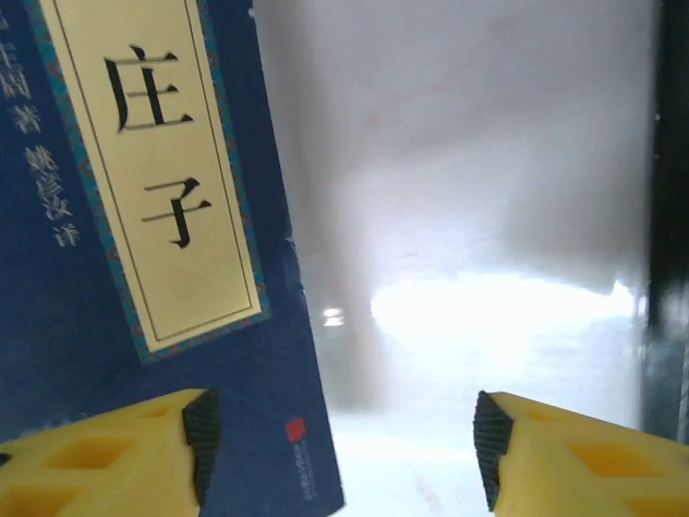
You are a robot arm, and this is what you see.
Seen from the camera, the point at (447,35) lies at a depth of 10.2 cm.
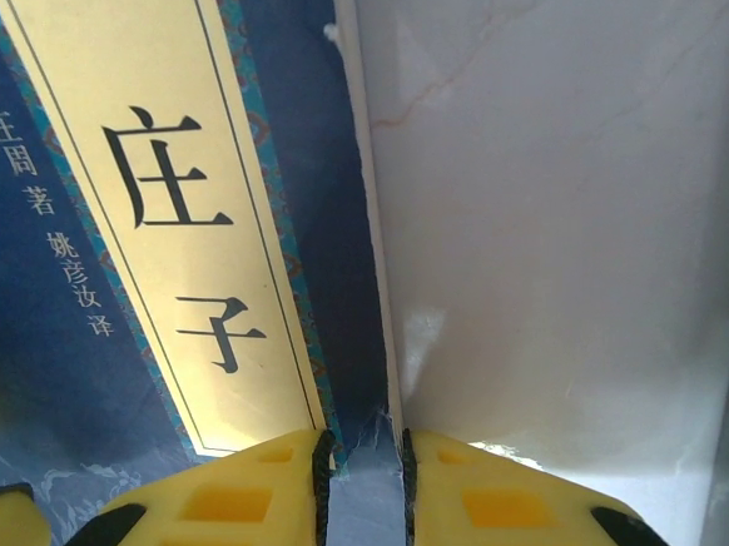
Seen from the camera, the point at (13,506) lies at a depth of 9.6 cm.
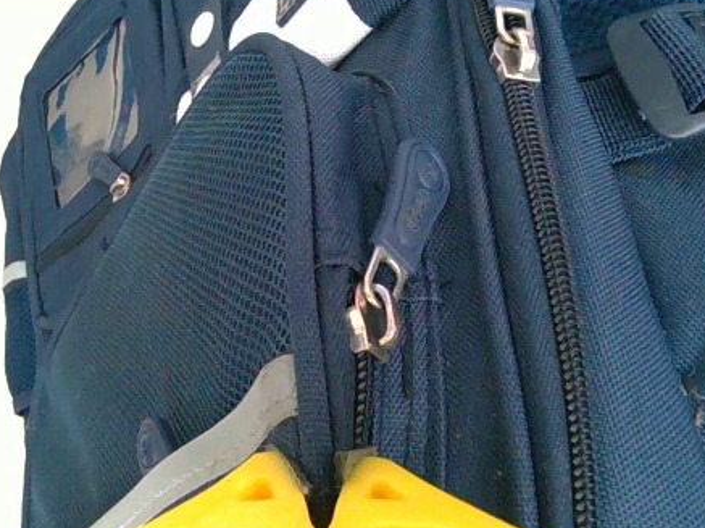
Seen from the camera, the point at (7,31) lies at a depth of 43.1 cm.
